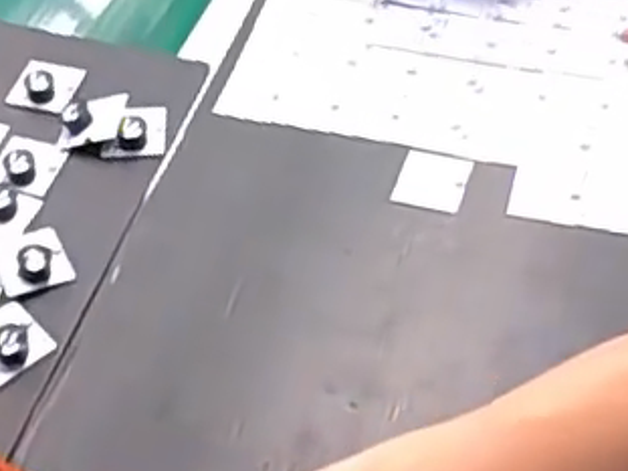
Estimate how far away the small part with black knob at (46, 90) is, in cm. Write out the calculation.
Endpoints: (6, 104), (86, 71)
Actual span ~ 6.5 cm
Apparent span = sqrt((86 - 6)**2 + (104 - 71)**2) = 87 px
Focal length ~ 1130 px
Depth = focal length * actual span / apparent span = 1130 * 6.5 / 87 = 84.4 cm
